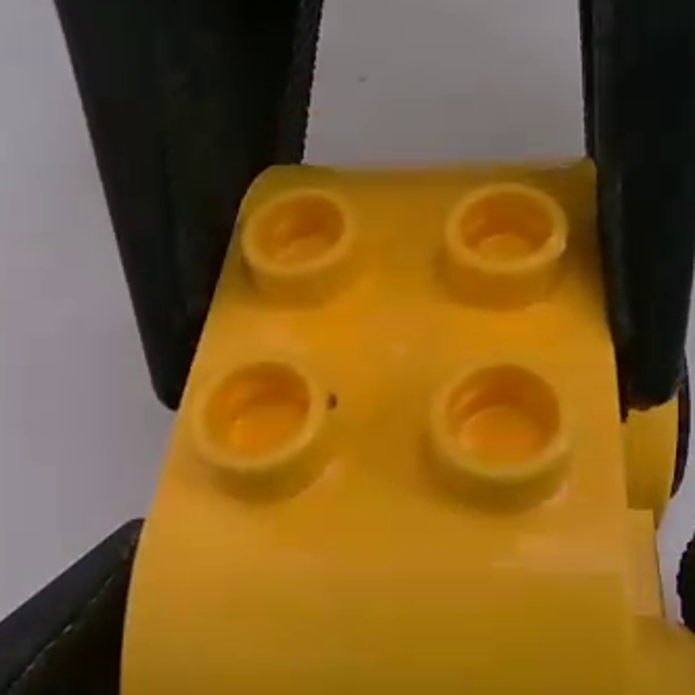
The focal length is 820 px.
**Robot, how far up or down in your own frame do you need to shift to line up with the yellow block @ (398,557)?**
1.2 inches up

**Where along the depth axis is the yellow block @ (398,557), counting from the camera?**
roughly 2.2 inches

